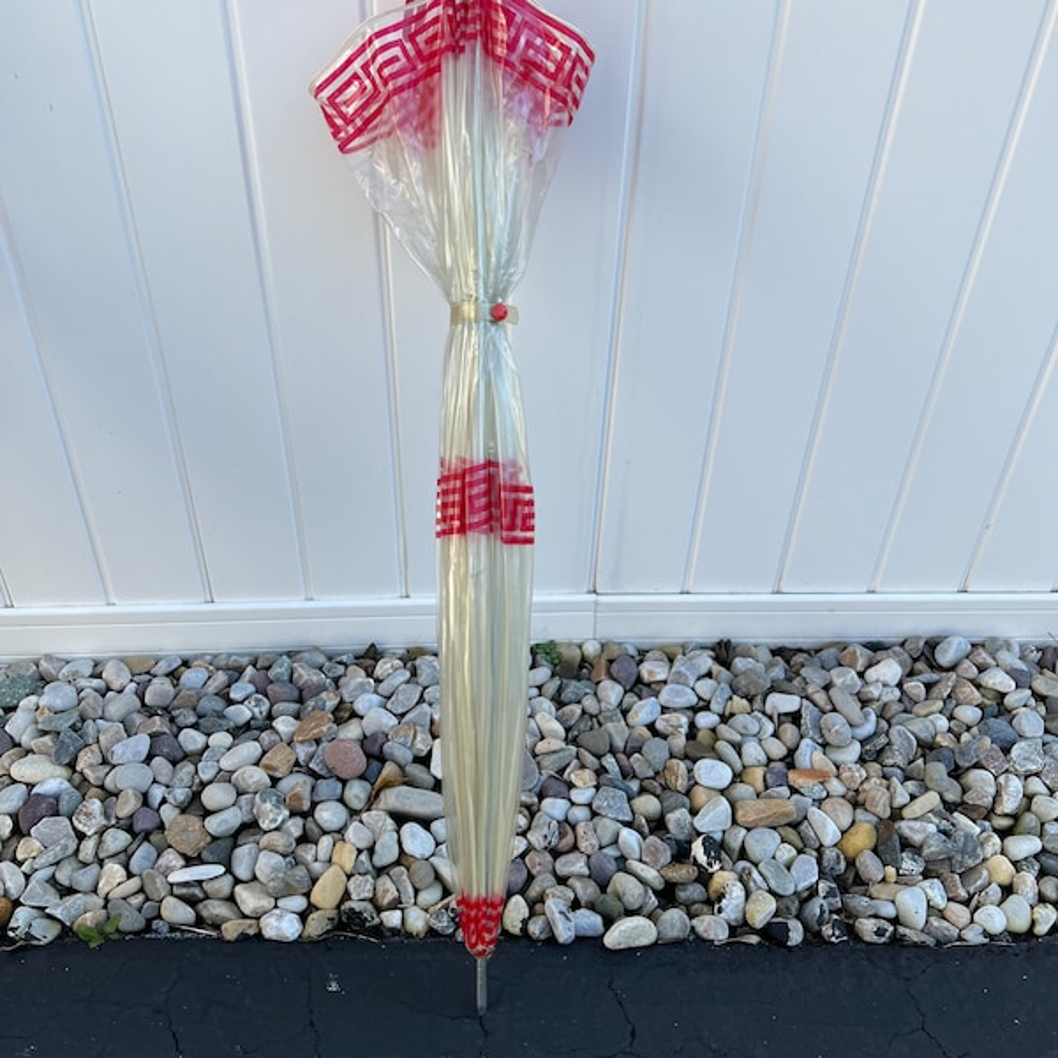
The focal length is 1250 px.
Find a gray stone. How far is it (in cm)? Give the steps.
Location: (411, 803)
Opposite edges: (376, 799), (443, 806)
Span in pixels = √((443 - 376)² + (806 - 799)²) = 67 px
Real span ≈ 6.0 cm
Distance = focal length × real span / span in pixels = 1250 × 6.0 / 67 = 111.9 cm
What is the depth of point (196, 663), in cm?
125.6
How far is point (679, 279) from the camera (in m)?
1.106
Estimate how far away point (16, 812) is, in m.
1.121
